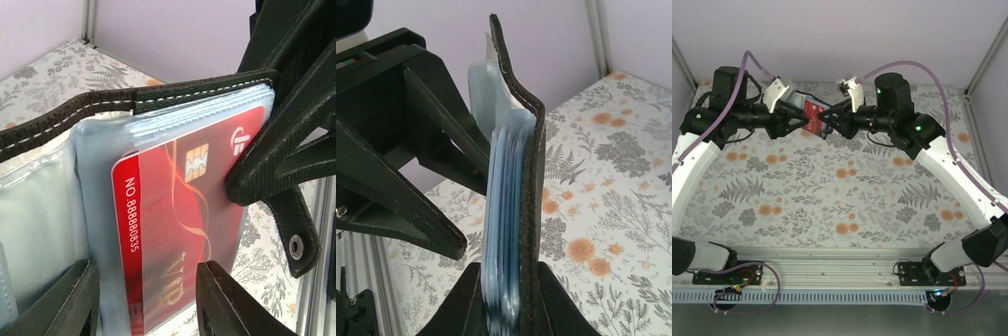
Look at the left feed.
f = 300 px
In gripper coordinates, the offset from the fingertips to the red credit card at (181, 203) is 1 centimetre to the right, 2 centimetres up and 1 centimetre forward.
